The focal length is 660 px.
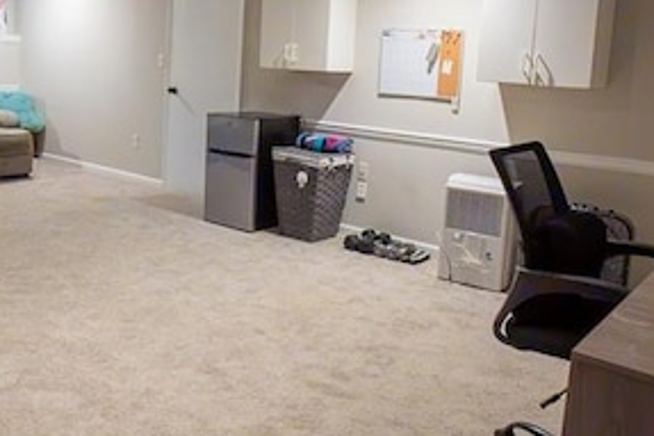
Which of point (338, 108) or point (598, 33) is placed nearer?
point (598, 33)

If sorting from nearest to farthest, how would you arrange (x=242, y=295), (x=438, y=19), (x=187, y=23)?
(x=242, y=295), (x=438, y=19), (x=187, y=23)

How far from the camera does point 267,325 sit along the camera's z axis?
3.19 meters

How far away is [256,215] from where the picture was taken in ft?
15.7

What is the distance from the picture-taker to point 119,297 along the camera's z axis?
11.0 ft

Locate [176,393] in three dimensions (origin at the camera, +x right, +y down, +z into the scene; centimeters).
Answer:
(-57, 64, 252)

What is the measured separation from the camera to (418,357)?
301 cm

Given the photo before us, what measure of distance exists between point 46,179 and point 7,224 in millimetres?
1626

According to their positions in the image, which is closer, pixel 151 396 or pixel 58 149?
pixel 151 396

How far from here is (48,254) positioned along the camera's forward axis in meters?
3.93

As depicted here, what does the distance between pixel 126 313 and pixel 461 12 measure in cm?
271

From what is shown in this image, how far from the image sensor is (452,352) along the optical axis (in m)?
3.09

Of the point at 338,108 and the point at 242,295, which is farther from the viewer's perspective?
the point at 338,108

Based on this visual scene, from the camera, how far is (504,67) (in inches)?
150

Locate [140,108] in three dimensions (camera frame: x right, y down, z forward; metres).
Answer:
(-1.78, -1.04, 6.02)

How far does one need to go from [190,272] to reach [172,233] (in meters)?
0.83

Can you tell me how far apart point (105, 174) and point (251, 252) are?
274 centimetres

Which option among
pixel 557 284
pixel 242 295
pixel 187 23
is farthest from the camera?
pixel 187 23

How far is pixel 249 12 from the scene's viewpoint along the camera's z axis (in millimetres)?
5141

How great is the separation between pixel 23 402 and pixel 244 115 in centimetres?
289

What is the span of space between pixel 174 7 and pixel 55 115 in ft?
6.93

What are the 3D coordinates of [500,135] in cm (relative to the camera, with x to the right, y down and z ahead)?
(105, -52, 414)

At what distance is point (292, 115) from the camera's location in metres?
5.01
